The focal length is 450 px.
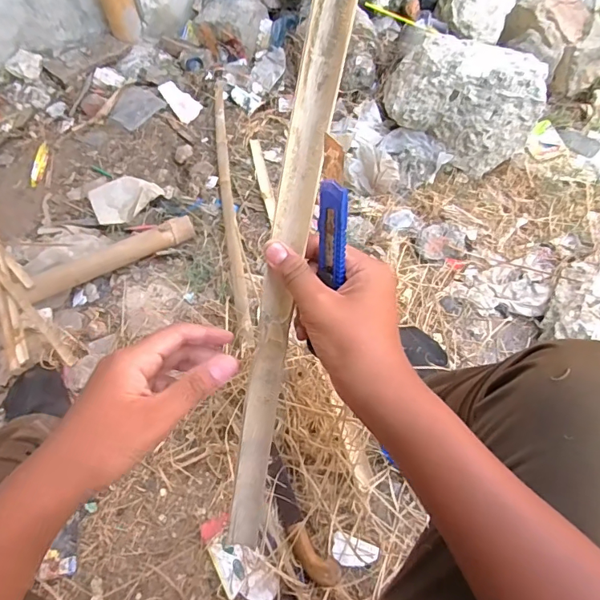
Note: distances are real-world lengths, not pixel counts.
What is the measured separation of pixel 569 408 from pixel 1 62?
4.859ft

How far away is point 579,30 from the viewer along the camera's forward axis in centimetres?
105.6

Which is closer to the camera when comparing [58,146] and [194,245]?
[194,245]

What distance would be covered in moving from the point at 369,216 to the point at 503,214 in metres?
0.30

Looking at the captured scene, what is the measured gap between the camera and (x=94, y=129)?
112.0 cm

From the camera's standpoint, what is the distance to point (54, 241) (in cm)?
94.5

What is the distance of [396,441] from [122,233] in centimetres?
85.2

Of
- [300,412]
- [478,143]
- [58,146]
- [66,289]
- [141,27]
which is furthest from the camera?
[141,27]

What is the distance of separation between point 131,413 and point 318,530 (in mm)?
503

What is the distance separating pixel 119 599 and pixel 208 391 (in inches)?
20.63

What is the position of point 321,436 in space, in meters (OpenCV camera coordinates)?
(0.034, 0.216, 0.707)

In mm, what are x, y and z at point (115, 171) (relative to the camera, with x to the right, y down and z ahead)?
(-445, -312, 1084)

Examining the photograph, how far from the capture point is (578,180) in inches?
40.29

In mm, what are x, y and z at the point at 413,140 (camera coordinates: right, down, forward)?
(262, -368, 1036)

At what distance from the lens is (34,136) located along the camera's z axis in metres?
1.13

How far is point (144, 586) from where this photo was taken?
2.120 ft

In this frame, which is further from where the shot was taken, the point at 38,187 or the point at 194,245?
the point at 38,187

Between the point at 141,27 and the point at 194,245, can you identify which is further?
the point at 141,27

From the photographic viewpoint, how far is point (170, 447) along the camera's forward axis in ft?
2.47

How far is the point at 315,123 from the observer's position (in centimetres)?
32.7

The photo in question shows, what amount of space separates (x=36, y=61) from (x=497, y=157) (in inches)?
47.14

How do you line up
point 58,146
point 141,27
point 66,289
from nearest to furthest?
point 66,289, point 58,146, point 141,27

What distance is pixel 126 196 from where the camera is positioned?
979 millimetres
